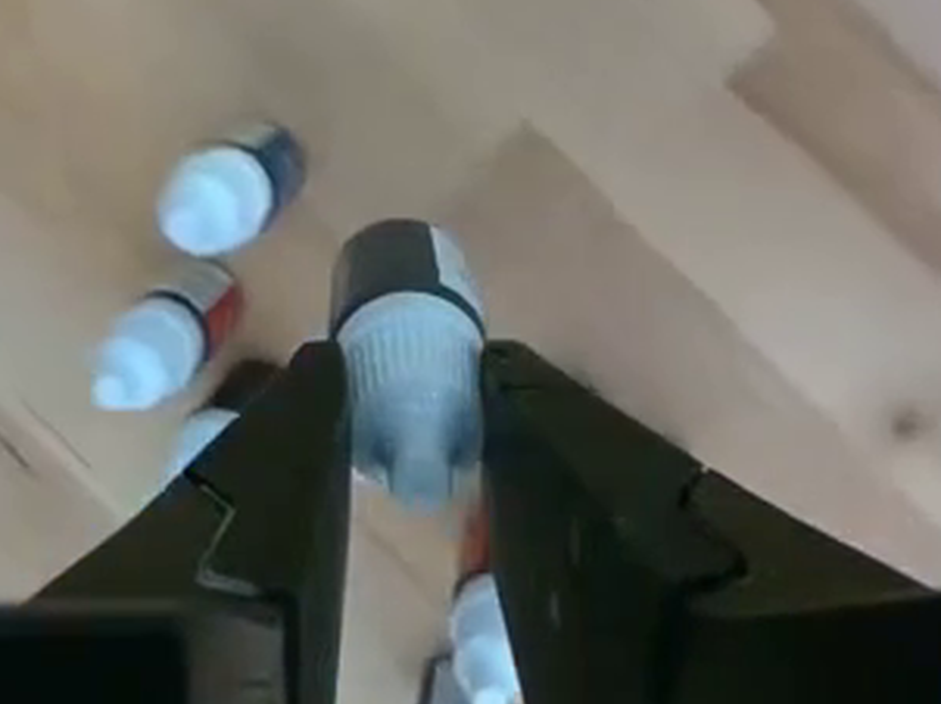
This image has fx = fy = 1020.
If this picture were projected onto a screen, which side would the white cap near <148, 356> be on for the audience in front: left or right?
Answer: left
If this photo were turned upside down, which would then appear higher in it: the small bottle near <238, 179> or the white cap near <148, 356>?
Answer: the white cap
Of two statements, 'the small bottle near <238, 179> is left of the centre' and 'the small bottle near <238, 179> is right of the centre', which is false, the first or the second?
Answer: the second
